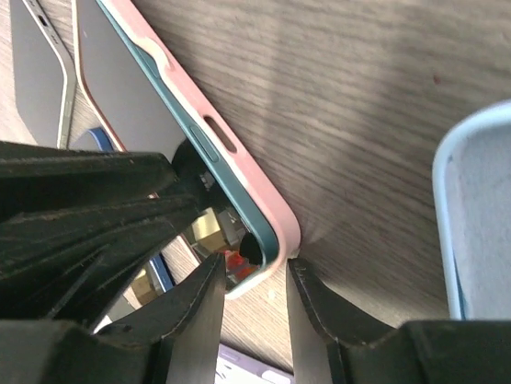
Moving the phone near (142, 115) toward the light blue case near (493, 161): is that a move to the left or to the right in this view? right
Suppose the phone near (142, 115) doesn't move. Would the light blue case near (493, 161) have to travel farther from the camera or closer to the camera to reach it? farther
